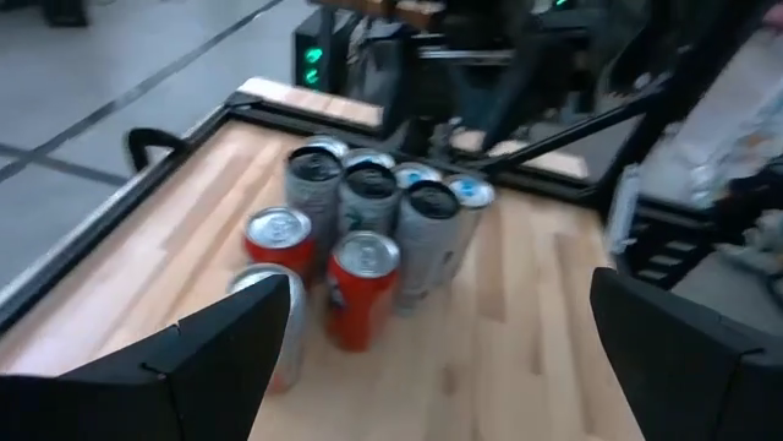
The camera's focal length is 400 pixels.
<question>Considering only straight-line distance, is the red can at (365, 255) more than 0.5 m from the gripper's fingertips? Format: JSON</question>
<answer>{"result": false}</answer>
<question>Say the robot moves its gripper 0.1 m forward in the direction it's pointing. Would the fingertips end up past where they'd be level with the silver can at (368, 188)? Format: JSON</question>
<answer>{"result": false}</answer>
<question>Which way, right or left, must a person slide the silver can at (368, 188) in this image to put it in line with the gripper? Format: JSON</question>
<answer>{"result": "right"}</answer>
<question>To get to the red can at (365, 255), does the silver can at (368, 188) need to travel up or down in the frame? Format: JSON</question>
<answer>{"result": "down"}</answer>
